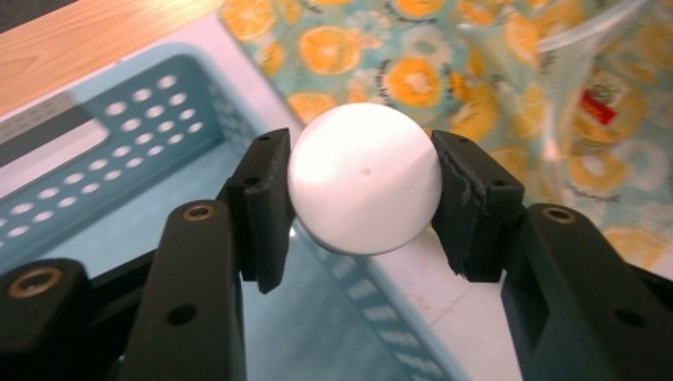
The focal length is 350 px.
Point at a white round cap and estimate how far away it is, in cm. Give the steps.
Location: (362, 172)
Endpoints: (289, 178), (440, 178)
Size in pixels = 440 − 289 = 151 px
True size ≈ 3.9 cm
Depth = focal length × true size / size in pixels = 350 × 3.9 / 151 = 9.0 cm
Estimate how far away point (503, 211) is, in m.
0.073
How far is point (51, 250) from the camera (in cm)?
21.9
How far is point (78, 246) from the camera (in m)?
0.220
